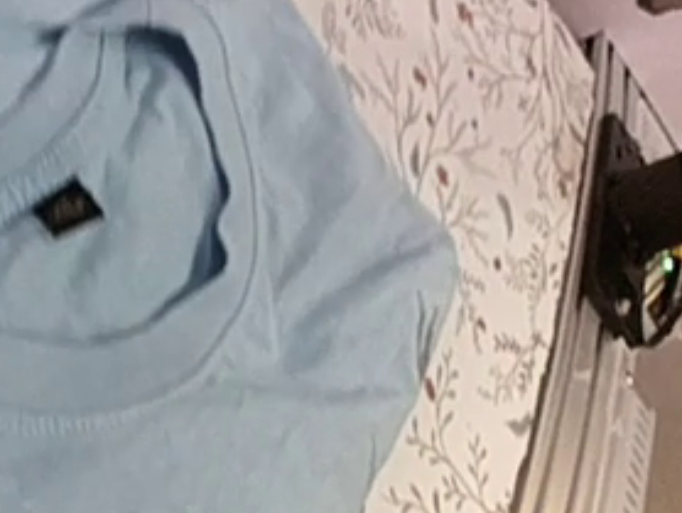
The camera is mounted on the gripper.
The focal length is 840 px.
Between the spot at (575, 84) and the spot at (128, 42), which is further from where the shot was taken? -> the spot at (575, 84)
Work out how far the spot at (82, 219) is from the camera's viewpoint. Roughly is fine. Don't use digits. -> two hundred twenty-four millimetres
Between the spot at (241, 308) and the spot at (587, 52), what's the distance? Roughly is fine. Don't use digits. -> five hundred fifty-seven millimetres
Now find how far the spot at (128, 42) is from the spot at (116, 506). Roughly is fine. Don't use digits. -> one hundred forty-nine millimetres
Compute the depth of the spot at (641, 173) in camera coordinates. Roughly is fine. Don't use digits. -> five hundred sixty-four millimetres
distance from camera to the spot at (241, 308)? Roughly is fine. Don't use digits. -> two hundred seventy-one millimetres
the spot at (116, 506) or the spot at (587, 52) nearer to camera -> the spot at (116, 506)
